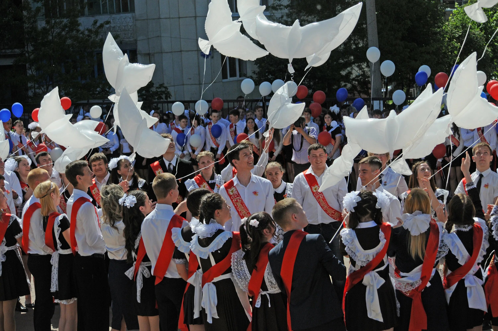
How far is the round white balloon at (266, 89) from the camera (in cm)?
1154.7
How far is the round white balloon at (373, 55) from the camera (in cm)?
1078.1
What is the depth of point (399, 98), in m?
10.50
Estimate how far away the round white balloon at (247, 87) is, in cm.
1168.8
